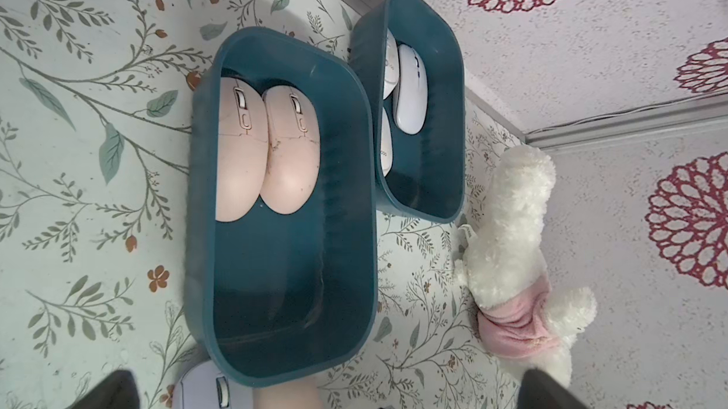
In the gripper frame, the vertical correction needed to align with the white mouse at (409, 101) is 6.8 cm down.
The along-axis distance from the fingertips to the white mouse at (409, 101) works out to 42.4 cm.
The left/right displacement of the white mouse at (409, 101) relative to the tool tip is 9.7 cm to the right.
